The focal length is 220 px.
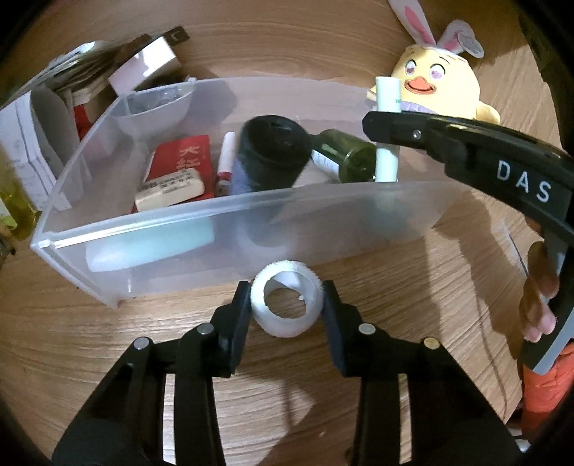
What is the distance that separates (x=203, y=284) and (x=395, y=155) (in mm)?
139

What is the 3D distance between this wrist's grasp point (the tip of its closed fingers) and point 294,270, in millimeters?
21

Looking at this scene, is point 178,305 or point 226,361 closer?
point 226,361

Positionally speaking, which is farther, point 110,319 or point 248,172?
point 110,319

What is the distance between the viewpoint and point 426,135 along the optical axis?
0.08 m

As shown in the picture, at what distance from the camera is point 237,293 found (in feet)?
0.34

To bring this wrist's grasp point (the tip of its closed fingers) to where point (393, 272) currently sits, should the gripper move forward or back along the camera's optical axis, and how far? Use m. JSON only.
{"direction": "forward", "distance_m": 0.020}

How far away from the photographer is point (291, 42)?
0.713 feet

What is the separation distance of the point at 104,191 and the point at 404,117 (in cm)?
17.9

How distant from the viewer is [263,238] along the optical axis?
0.09 m

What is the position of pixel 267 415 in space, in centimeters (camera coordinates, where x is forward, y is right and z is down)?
(8.6, -1.0, 9.8)

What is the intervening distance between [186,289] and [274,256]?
0.195ft

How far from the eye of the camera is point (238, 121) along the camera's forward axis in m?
0.19

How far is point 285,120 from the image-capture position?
0.07 meters

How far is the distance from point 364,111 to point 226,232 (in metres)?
0.22

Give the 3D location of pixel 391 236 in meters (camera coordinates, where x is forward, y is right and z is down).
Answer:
(0.145, 0.075, 0.004)

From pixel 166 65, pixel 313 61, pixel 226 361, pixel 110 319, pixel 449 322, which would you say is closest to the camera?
pixel 226 361

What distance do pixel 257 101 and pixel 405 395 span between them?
0.867 ft

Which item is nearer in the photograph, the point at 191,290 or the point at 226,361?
the point at 226,361

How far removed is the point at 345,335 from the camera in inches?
2.91

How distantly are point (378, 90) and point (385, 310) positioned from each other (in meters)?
0.14

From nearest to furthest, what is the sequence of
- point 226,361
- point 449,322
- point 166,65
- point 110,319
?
1. point 226,361
2. point 110,319
3. point 449,322
4. point 166,65

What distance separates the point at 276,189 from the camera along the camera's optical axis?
7.6 cm

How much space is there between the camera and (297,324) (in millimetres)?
101

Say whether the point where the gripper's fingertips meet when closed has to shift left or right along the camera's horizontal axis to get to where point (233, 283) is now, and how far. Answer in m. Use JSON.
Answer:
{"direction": "left", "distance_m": 0.032}

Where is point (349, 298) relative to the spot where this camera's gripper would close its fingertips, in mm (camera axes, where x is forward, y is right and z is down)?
(4, 41, 9)

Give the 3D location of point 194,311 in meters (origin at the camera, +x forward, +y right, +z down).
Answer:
(0.116, -0.054, 0.048)
